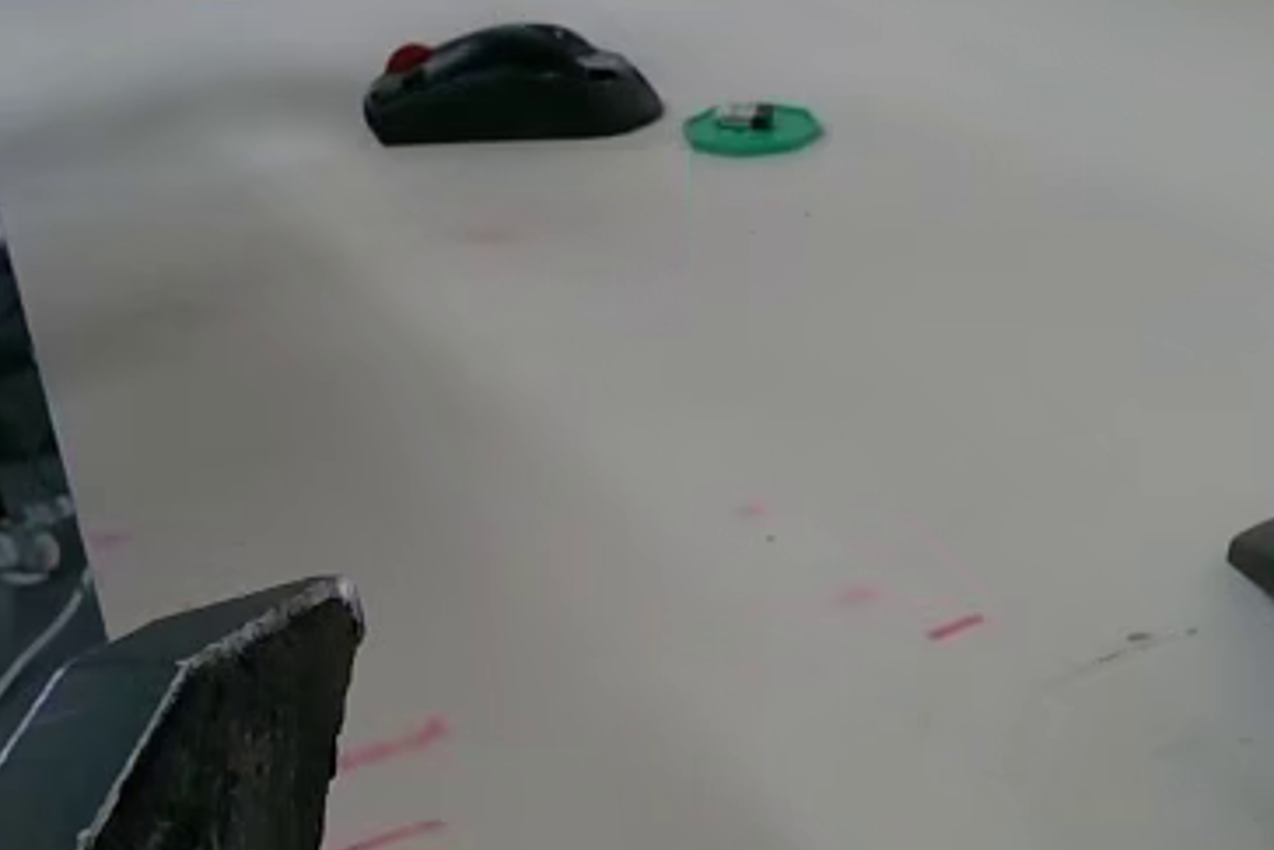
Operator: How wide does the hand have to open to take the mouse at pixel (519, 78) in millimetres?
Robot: 40 millimetres
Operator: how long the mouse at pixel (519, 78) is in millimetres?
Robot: 101 millimetres
